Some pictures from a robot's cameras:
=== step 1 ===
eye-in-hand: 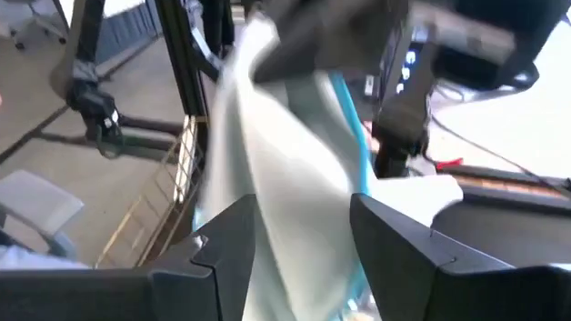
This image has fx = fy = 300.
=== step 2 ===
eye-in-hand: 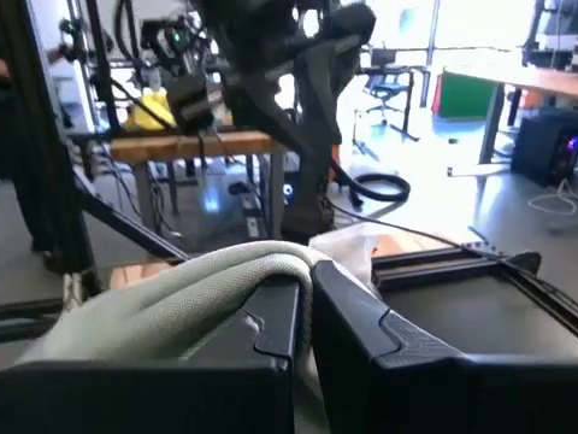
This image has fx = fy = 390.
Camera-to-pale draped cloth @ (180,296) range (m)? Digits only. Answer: 0.092
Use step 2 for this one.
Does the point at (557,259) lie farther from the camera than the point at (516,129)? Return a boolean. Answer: false
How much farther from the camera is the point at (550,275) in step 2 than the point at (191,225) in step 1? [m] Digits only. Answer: 1.703
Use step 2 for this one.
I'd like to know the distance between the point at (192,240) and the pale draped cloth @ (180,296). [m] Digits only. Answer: 2.259
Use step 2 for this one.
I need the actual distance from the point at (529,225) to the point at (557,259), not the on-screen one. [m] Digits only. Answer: 0.467
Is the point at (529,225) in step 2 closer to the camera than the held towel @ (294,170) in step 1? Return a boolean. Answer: false
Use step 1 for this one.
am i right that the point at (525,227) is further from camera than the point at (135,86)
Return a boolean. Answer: false
